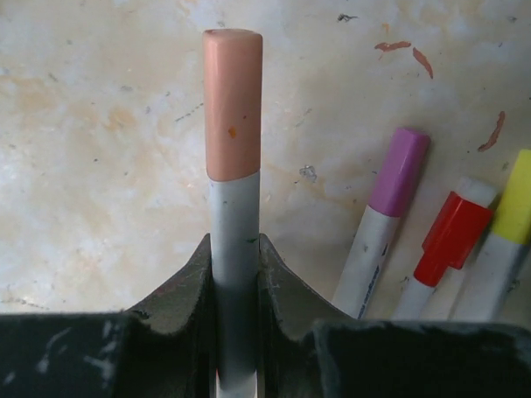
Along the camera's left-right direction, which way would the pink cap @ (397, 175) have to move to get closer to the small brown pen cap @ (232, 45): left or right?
Left.
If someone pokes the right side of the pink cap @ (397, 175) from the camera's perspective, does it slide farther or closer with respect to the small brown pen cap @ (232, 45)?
Closer.
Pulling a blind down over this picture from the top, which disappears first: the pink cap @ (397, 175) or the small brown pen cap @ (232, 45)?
The small brown pen cap.
